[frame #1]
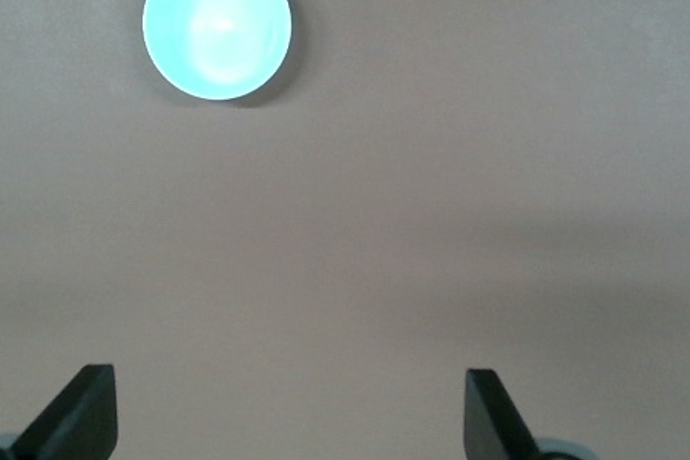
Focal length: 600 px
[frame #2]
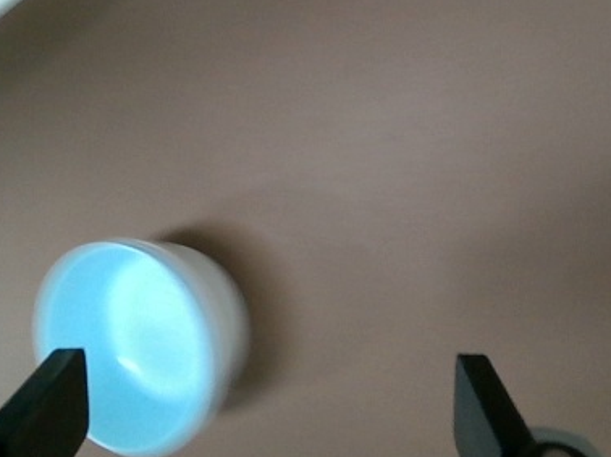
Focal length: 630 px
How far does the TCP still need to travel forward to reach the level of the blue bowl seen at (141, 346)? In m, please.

0.221 metres or so.

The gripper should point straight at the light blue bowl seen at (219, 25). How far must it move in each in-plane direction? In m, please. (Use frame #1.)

Just 0.085 metres to the left and 0.140 metres up.

